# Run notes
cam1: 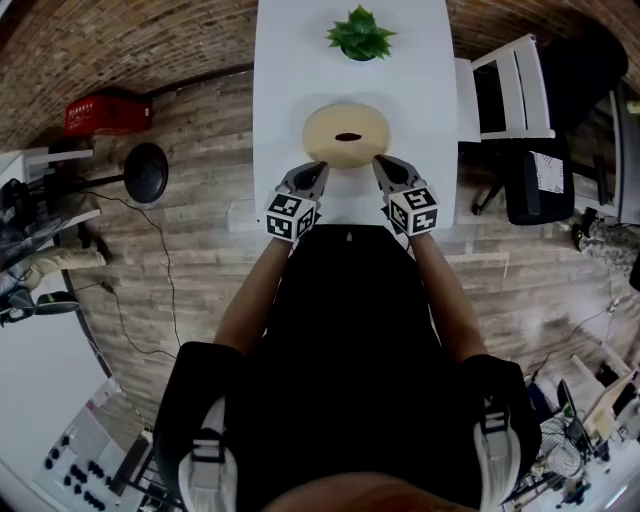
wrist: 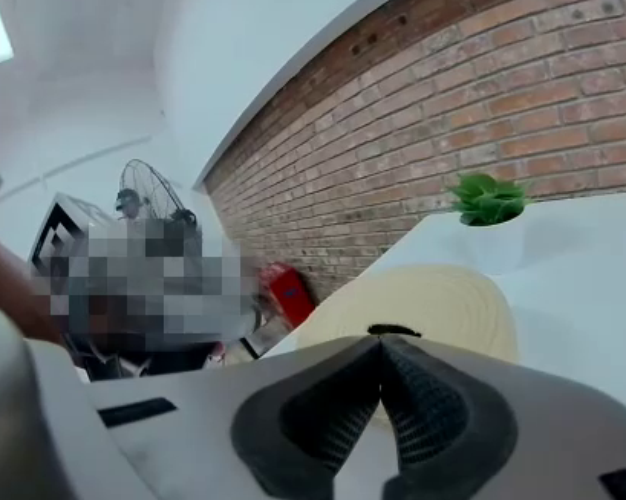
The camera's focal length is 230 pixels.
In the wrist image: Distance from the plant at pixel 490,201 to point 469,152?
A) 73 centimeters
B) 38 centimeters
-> B
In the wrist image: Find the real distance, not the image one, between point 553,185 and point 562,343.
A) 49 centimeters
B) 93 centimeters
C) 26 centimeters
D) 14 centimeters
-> A
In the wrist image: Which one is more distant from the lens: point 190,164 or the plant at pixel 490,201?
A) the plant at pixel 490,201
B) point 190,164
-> B
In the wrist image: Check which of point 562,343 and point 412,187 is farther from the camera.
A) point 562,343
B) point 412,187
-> B
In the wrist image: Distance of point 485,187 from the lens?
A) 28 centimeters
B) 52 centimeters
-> A
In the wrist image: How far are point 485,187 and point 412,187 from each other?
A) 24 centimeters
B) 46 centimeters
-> B
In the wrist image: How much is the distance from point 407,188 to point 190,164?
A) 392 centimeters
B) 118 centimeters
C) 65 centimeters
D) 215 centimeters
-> D
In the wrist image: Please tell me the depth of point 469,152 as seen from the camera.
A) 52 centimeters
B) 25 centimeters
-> A
